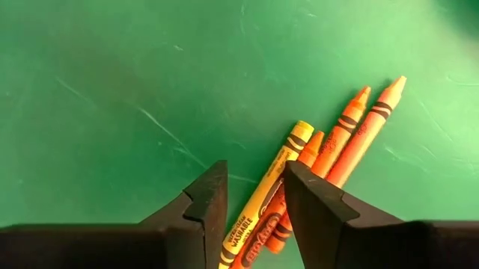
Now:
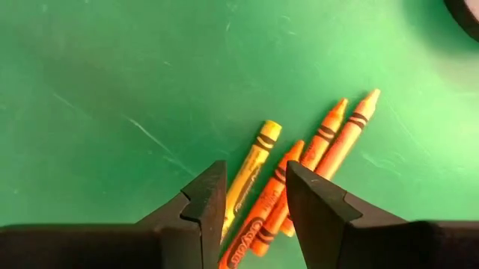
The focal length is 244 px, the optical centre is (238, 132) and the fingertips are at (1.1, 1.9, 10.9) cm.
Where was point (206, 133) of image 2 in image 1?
[219, 123]
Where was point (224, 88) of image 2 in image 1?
[239, 75]
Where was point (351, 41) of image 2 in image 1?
[375, 24]
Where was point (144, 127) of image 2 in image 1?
[155, 117]
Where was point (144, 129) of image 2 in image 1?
[155, 119]
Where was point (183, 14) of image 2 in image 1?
out of view
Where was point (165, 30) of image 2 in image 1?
[177, 14]
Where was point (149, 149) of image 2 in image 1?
[159, 140]
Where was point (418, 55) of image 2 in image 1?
[448, 39]
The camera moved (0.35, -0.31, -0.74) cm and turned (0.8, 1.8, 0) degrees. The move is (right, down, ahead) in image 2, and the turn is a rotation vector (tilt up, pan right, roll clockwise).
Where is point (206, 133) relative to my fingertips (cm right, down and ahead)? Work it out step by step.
In image 1: (219, 123)
Lens distortion: small
Without the rotation = (219, 123) rotated by (-0.8, -1.8, 0) degrees = (211, 126)
Parallax in y = 126 - 133 = -7 px, too small to triangulate
Depth by eye ≈ 12.1 cm
Right of the camera = (x - centre x) × depth / focal length = (206 - 238) × 12.1 / 244 = -1.6 cm
Down from the camera = (y - centre y) × depth / focal length = (133 - 132) × 12.1 / 244 = 0.0 cm
From the fingertips = (right, down, depth) - fingertips = (-1.6, 0.0, 12.1) - (1.1, 1.9, 10.9) = (-2.7, -1.9, 1.2) cm
If I closed now, would that point be between the fingertips? no
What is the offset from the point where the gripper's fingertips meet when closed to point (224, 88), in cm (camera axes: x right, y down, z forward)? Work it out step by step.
In image 1: (239, 75)
Lens distortion: small
Without the rotation = (239, 75) rotated by (-0.8, -1.8, 0) degrees = (231, 79)
Parallax in y = 79 - 88 = -9 px, too small to triangulate
Depth by eye ≈ 12.1 cm
Right of the camera = (x - centre x) × depth / focal length = (224 - 238) × 12.1 / 244 = -0.7 cm
Down from the camera = (y - centre y) × depth / focal length = (88 - 132) × 12.1 / 244 = -2.2 cm
From the fingertips = (right, down, depth) - fingertips = (-0.7, -2.2, 12.1) - (1.1, 1.9, 10.9) = (-1.8, -4.1, 1.2) cm
If I closed now, would that point be between the fingertips? no
